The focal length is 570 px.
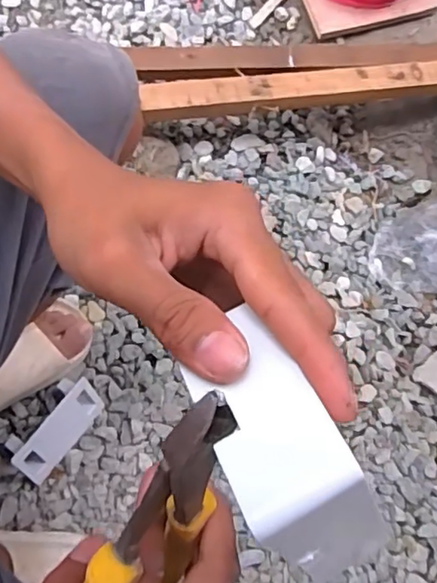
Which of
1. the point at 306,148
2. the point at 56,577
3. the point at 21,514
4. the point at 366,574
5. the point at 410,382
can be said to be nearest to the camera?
the point at 56,577

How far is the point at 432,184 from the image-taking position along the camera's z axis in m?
0.929

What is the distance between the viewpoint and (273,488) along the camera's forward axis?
17.2 centimetres

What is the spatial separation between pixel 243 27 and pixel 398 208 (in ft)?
1.342

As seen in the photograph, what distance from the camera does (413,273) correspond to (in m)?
0.885

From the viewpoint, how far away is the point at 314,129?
0.924m

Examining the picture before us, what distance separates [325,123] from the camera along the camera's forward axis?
3.040 feet

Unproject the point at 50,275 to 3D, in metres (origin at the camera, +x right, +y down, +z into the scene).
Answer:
(-0.128, -0.012, 0.432)

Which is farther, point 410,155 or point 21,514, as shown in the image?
point 410,155

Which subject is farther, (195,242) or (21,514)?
(21,514)

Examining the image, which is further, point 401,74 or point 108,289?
point 401,74

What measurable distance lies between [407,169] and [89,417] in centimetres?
64.8

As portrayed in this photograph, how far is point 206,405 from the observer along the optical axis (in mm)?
190

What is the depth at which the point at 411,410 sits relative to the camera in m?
0.809

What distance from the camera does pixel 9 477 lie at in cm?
67.2

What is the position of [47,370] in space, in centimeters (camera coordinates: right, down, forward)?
(-19.9, 9.2, 66.0)

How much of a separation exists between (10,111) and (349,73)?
68.9 cm

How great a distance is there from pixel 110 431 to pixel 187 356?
0.563m

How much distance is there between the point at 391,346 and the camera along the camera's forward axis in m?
0.841

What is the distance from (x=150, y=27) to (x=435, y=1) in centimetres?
50.7

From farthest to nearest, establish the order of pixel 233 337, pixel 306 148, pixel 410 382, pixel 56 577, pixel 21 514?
1. pixel 306 148
2. pixel 410 382
3. pixel 21 514
4. pixel 56 577
5. pixel 233 337

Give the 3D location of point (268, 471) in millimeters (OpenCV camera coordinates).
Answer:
(15, 55, 174)

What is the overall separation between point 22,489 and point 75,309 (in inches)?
8.83
